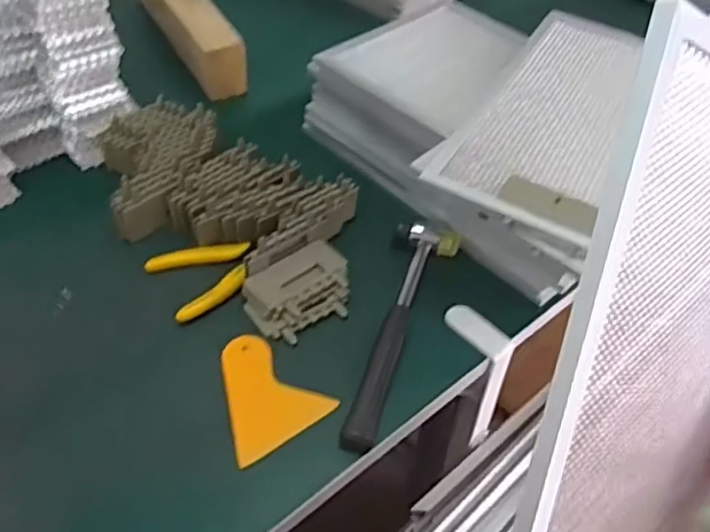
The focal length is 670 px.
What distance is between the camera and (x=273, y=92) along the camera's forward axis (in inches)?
31.87

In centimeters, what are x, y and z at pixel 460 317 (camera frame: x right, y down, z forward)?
(9.3, 4.5, 58.3)

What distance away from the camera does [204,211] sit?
0.600m

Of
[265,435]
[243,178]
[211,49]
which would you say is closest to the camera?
[265,435]

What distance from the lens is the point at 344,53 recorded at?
0.676 m

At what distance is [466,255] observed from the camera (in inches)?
24.57

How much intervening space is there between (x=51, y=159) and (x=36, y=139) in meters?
0.024

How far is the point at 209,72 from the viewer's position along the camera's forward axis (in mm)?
754

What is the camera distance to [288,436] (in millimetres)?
500

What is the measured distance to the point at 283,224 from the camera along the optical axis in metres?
0.583

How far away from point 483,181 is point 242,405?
0.258 m

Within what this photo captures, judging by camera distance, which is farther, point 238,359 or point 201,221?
point 201,221

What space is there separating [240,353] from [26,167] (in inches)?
12.92

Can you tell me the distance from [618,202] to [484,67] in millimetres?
520

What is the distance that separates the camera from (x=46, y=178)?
0.685 meters

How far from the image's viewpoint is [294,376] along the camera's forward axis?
53.5 centimetres

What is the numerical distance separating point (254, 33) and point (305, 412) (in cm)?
61.2

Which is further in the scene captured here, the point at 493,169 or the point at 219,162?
the point at 219,162

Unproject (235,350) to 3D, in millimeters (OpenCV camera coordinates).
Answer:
(-97, 69, 546)

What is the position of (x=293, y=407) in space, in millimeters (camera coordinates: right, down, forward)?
(-48, 109, 515)

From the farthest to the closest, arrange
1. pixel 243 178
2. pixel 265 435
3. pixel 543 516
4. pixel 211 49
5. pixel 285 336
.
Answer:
pixel 211 49 → pixel 243 178 → pixel 285 336 → pixel 265 435 → pixel 543 516

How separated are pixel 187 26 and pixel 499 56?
0.355 m
